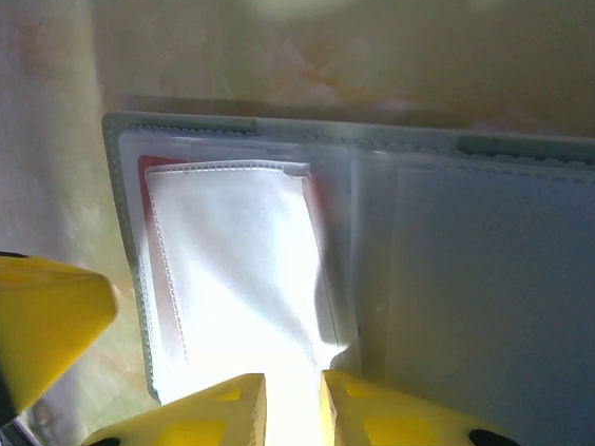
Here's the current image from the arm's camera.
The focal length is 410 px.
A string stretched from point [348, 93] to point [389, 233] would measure 3 cm.
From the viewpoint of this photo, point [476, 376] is 7 cm away.
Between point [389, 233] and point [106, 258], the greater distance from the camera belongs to point [106, 258].
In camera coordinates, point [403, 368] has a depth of 8 cm.
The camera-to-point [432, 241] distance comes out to 7 cm.
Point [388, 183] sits 7 cm from the camera.
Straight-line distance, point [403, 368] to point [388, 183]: 4 cm.
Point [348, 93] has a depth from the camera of 8 cm.
